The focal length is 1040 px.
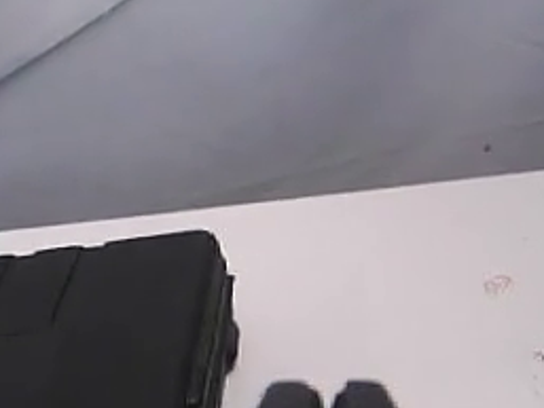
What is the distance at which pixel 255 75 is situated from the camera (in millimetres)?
953

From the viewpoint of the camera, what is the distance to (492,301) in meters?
0.56

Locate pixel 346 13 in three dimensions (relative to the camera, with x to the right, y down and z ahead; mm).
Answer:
(66, -168, 921)

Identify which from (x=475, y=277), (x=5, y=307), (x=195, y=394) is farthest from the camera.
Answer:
(x=475, y=277)

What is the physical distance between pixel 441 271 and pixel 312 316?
0.268ft

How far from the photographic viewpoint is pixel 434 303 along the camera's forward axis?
572mm

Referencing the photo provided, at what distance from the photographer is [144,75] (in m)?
0.96

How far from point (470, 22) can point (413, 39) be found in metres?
0.05

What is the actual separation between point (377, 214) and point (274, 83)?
315 mm

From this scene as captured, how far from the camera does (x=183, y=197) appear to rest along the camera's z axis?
3.338 ft

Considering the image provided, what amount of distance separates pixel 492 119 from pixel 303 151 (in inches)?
7.04

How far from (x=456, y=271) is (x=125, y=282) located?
19.3cm

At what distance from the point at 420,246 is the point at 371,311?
73mm

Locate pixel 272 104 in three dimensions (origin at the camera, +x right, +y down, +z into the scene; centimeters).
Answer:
(0.0, -9.2, 96.7)

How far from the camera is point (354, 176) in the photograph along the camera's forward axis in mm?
1000

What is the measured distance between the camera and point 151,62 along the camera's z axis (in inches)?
37.44

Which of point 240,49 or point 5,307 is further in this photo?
point 240,49

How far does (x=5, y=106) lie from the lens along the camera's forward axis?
0.97 metres

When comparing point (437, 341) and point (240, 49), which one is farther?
point (240, 49)

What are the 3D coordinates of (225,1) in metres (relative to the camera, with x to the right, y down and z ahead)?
(-0.041, -0.178, 0.920)

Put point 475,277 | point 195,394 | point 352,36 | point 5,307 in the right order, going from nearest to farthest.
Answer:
point 195,394 < point 5,307 < point 475,277 < point 352,36

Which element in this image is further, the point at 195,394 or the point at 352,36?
the point at 352,36

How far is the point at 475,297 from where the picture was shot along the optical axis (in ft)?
1.87
